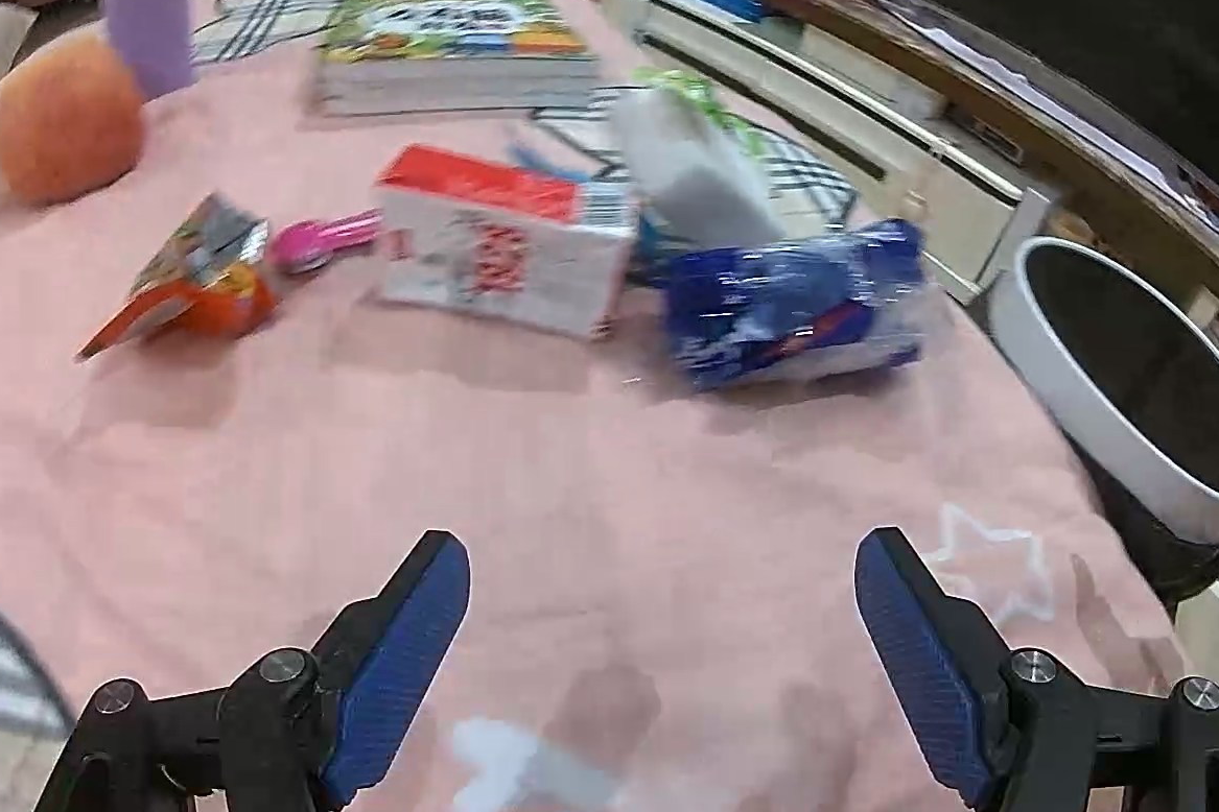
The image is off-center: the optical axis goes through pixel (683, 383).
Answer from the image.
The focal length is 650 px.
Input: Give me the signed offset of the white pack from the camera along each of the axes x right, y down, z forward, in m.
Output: (0.014, -0.068, 0.209)
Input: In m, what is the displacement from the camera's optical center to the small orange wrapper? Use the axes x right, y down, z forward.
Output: (-0.150, -0.025, 0.166)
